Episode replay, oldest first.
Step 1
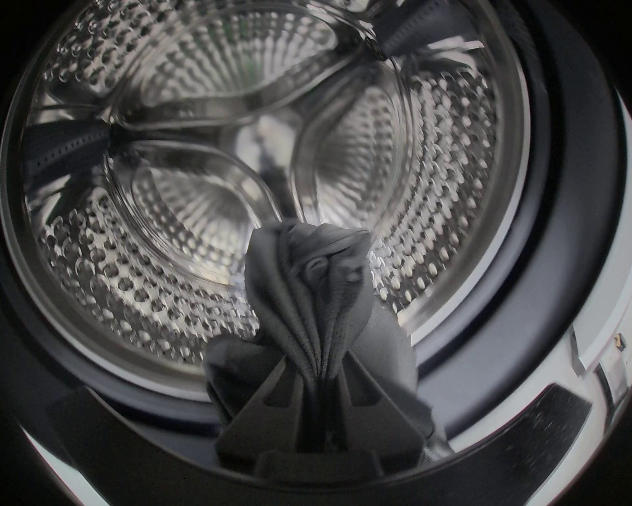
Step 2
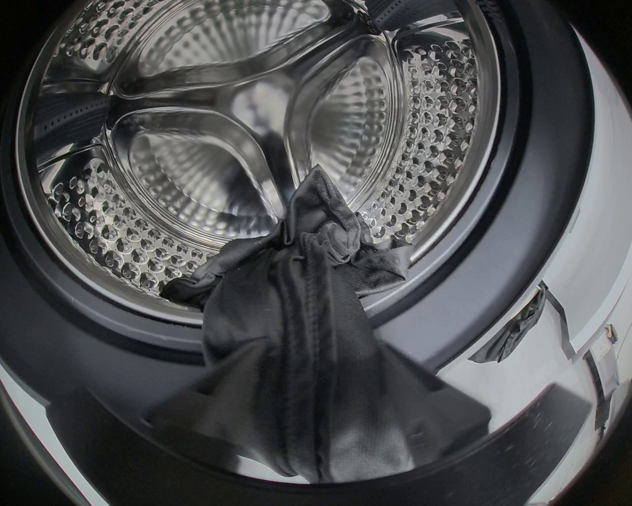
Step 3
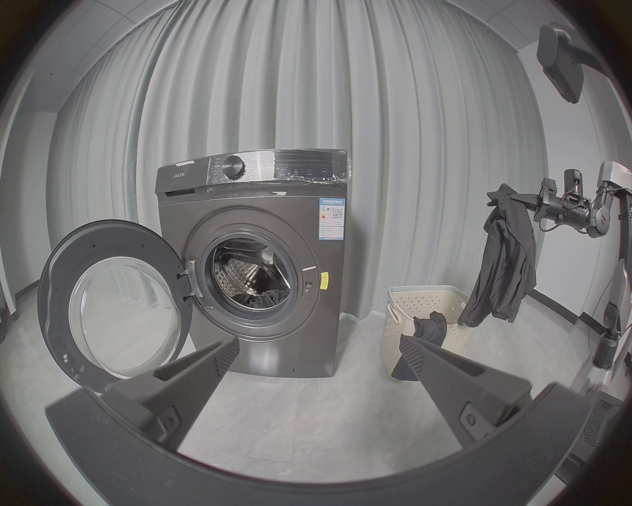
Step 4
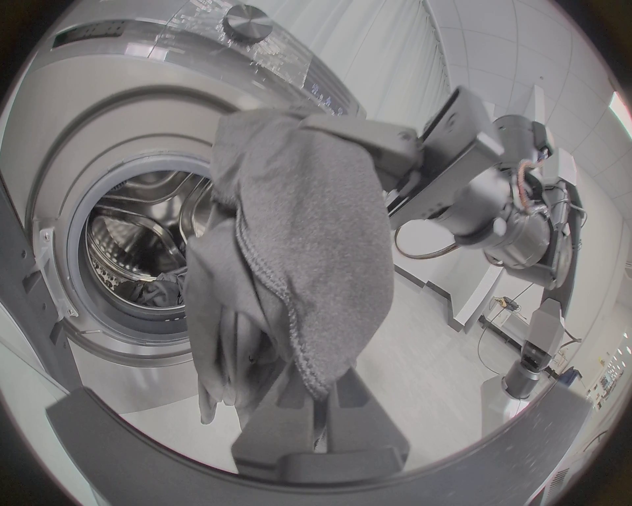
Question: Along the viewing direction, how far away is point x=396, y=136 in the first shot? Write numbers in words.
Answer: twenty-four centimetres

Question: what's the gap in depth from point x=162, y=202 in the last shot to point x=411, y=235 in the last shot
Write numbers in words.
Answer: one hundred ninety-three centimetres

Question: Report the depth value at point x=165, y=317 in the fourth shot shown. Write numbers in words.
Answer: twenty-seven centimetres

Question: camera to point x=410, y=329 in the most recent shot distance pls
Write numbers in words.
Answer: one hundred fourteen centimetres

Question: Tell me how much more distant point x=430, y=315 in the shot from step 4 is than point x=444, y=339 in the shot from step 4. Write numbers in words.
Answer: thirty-three centimetres

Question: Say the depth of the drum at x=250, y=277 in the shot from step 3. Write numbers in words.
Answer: eighty-five centimetres

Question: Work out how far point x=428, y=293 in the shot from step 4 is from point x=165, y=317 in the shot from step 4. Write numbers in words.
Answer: two hundred sixty-nine centimetres

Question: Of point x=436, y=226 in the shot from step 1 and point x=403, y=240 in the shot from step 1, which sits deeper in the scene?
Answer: point x=403, y=240 in the shot from step 1

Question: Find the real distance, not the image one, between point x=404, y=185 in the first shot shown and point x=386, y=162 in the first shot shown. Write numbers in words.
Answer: five centimetres

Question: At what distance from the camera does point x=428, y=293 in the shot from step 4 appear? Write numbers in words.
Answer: two hundred eleven centimetres

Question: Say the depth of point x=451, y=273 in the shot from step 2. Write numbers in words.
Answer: ten centimetres

